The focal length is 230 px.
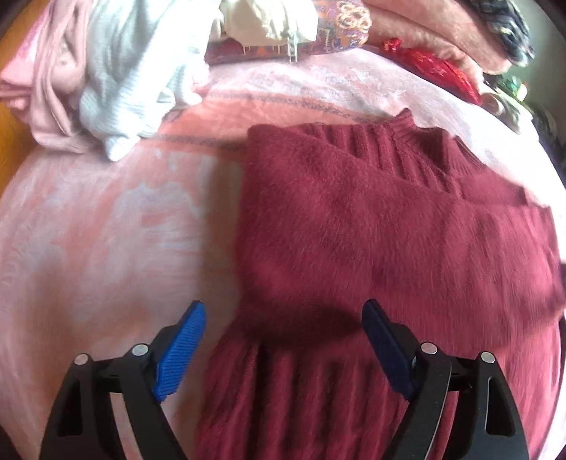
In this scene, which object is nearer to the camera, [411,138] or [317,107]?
[411,138]

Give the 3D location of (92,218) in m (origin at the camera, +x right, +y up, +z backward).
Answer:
(-0.201, 0.014, -0.182)

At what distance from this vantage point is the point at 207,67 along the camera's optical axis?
0.32 m

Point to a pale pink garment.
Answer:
[47,78]

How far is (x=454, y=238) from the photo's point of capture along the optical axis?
0.15 meters

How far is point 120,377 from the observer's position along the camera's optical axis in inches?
1.96

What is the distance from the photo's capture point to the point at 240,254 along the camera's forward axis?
0.14m

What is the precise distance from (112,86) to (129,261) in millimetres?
216

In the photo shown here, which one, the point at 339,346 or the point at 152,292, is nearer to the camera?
the point at 339,346

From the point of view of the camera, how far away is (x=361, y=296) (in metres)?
0.13

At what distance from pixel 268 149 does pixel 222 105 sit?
14.9 centimetres

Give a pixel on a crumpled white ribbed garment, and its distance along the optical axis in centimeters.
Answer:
(130, 71), 16.1 centimeters

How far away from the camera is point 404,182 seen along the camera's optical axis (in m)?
0.18

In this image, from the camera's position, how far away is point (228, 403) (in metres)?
0.10

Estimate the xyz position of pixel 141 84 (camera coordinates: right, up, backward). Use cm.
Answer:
(-14.9, 15.6, -17.4)

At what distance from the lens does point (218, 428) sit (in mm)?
93

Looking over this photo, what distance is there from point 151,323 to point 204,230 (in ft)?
0.27

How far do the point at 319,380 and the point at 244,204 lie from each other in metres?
0.12

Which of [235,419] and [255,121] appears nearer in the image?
[235,419]
